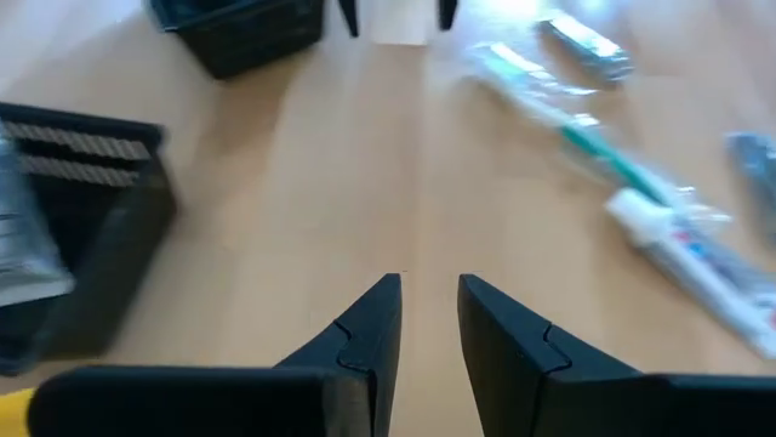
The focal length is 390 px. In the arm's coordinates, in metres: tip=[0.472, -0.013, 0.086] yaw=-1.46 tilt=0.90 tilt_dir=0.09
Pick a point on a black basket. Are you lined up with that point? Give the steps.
Black basket: at (92, 168)
Going straight down, the gripper lands at: (411, 360)
Gap right in the picture ≈ -0.170 m
Gap up in the picture ≈ 0.095 m
Picture right, in the arm's axes = (cos(yaw), sin(yaw)) = (cos(-1.46), sin(-1.46)) = (0.111, -0.994)
Picture up, in the arm's axes = (-sin(yaw), cos(yaw)) = (0.994, 0.111)
Move = gap right * picture right + gap up * picture up = -0.170 * (0.111, -0.994) + 0.095 * (0.994, 0.111) = (0.076, 0.180) m
New position = tip + move = (0.472, -0.013) + (0.076, 0.180) = (0.548, 0.167) m
Length of the move = sqrt(0.076^2 + 0.180^2) = 0.195 m
Lined up (within 0.02 m)? 0.195 >= 0.02, so no
